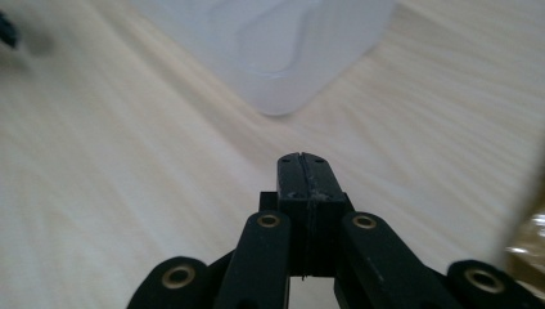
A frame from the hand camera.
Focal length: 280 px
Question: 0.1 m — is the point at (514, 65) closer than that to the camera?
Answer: no

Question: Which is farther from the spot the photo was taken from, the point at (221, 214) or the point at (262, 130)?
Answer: point at (262, 130)

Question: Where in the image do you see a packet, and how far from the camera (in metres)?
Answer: (530, 242), 0.156 m

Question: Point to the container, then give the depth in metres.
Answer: (276, 44), 0.234 m

